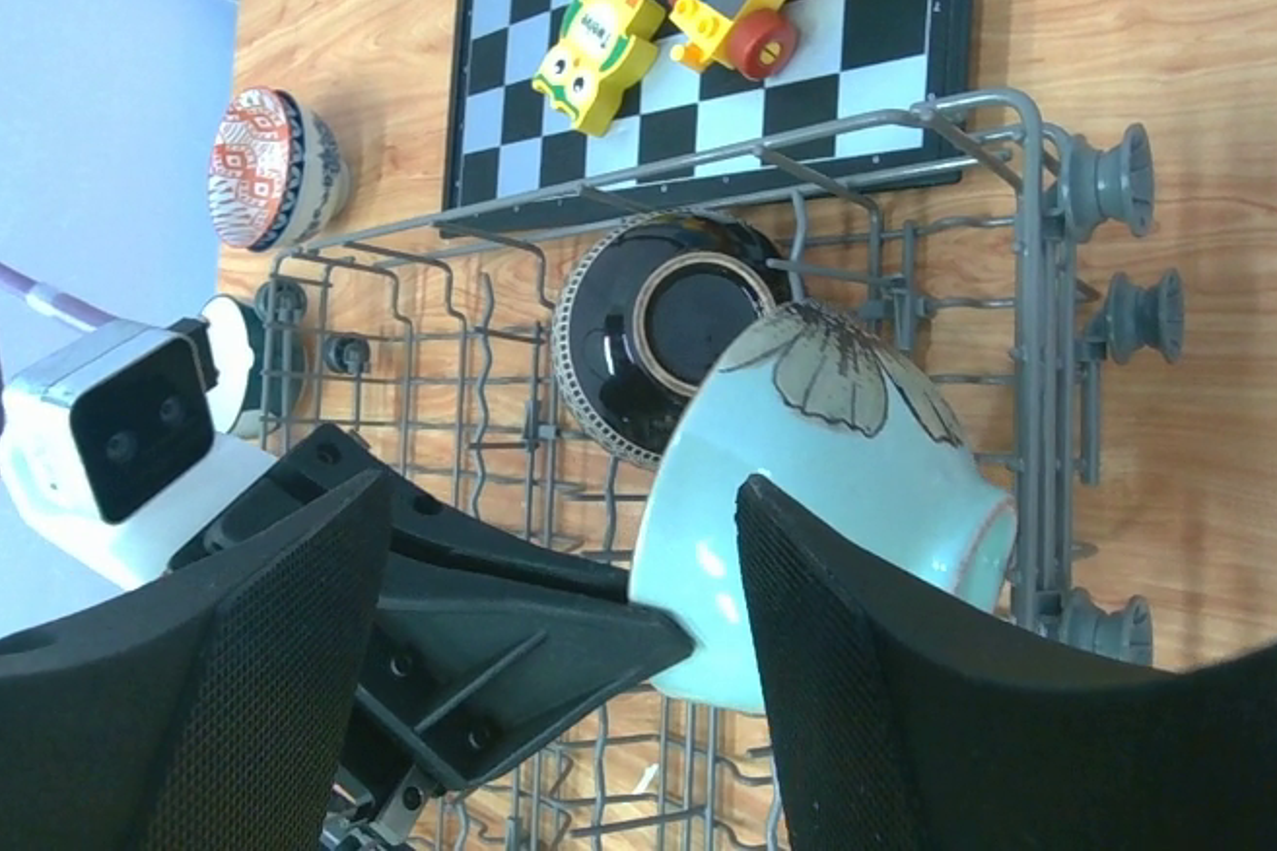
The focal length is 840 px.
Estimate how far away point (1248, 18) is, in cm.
26.6
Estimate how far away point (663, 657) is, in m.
0.20
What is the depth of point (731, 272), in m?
0.30
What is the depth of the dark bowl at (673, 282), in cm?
32.5
